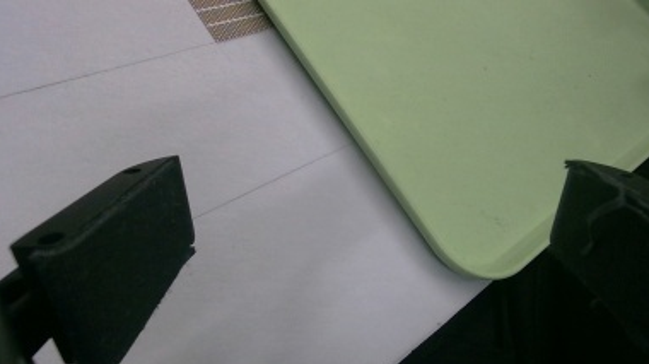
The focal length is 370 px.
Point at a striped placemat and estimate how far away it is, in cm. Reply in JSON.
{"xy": [234, 19], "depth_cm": 22.4}
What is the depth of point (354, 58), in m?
0.23
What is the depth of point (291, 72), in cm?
22.1
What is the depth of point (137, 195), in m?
0.07
